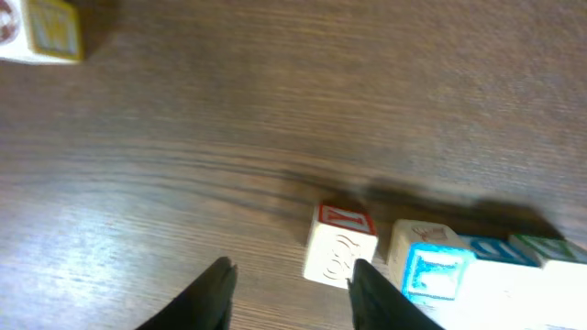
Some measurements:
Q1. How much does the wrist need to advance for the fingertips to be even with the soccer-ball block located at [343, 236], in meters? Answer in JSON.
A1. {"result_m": 0.043}

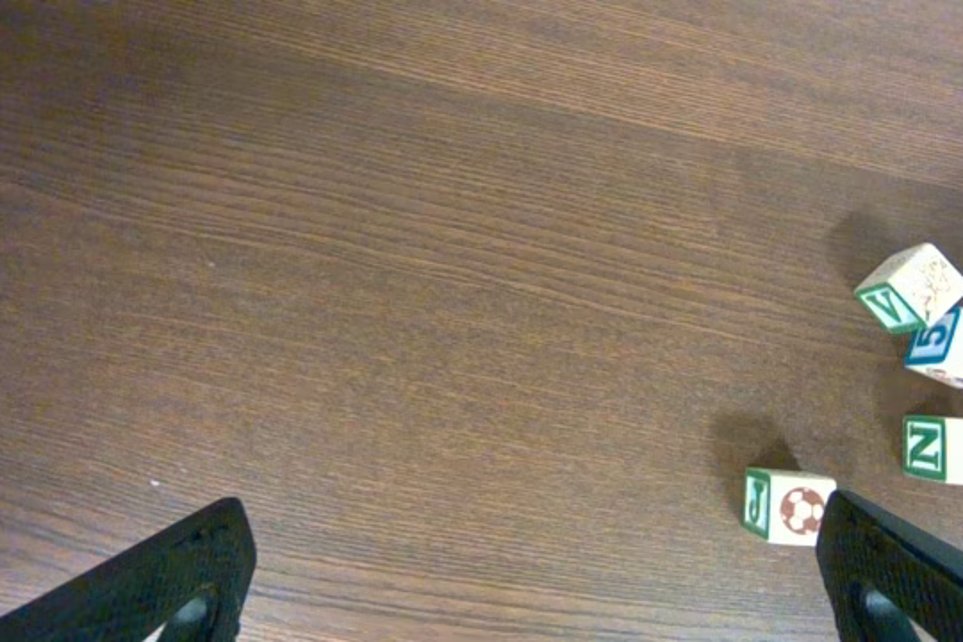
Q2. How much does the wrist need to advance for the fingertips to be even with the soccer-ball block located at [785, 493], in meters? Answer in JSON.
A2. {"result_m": 0.129}

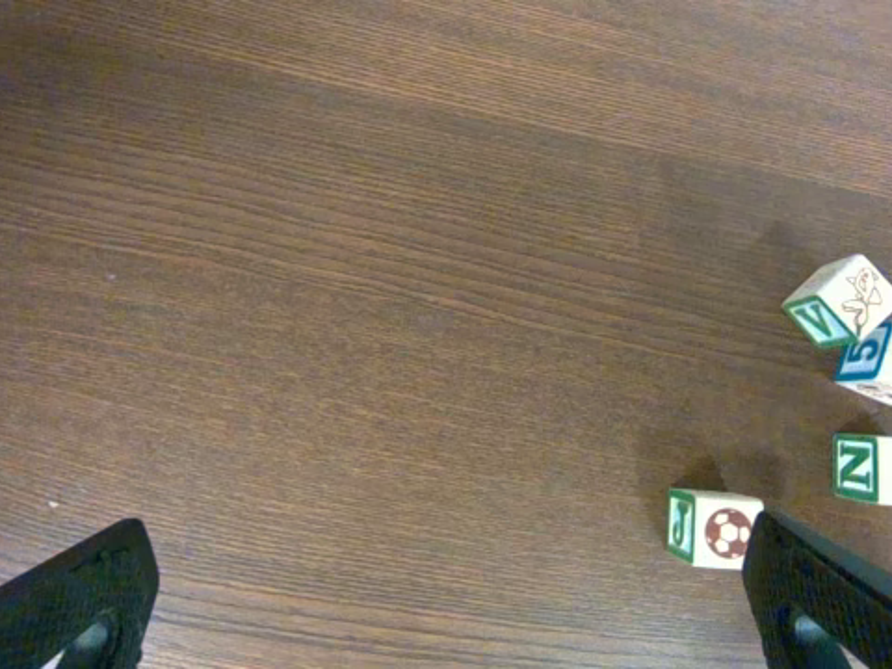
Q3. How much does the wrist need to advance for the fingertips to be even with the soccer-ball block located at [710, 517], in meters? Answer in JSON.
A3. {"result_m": 0.128}

